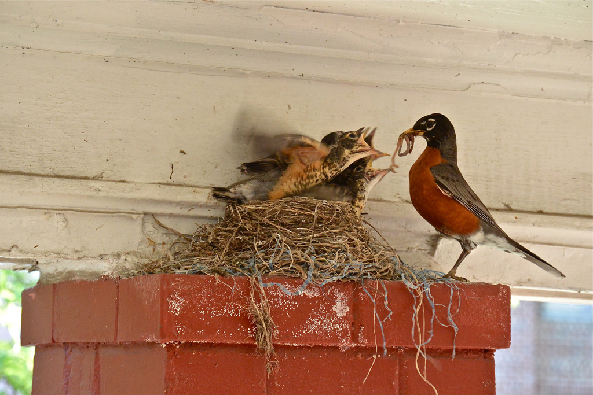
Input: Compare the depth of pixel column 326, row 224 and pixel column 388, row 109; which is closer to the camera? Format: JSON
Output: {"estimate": "pixel column 326, row 224"}
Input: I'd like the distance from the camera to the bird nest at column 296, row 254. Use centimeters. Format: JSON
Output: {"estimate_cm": 85.8}
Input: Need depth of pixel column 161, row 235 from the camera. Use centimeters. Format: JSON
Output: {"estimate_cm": 98.3}
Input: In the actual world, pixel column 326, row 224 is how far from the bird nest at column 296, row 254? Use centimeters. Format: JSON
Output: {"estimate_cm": 7.9}
